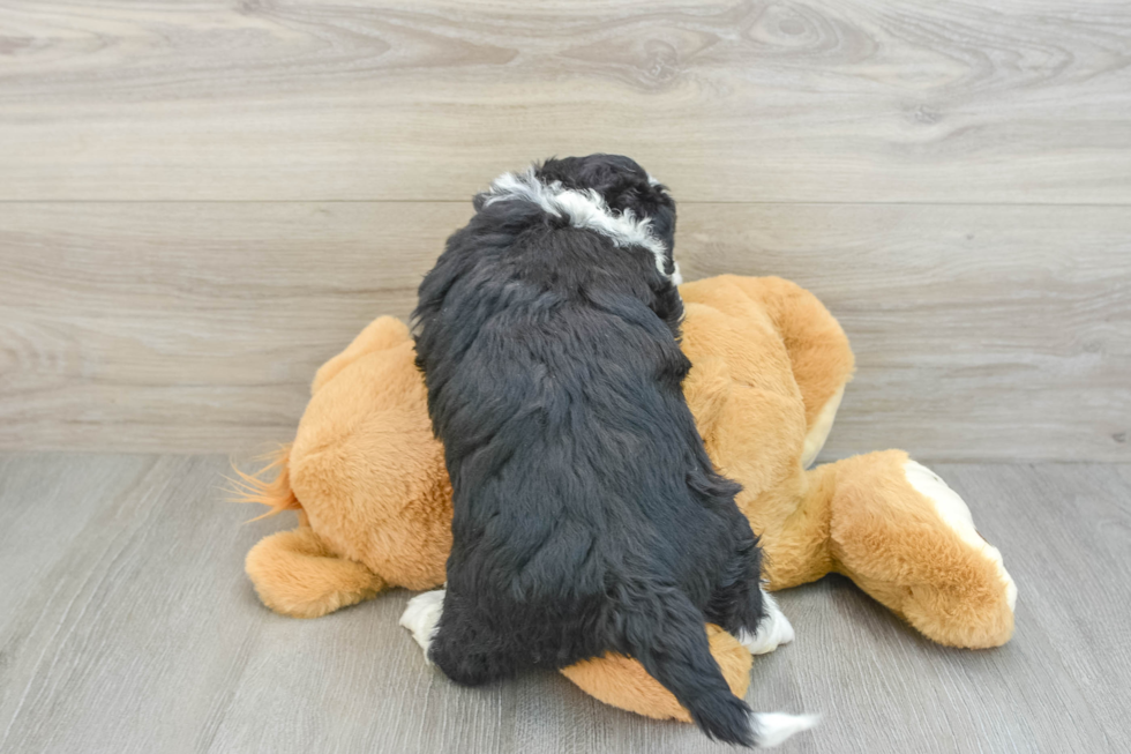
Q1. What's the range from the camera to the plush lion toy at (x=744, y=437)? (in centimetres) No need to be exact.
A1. 63

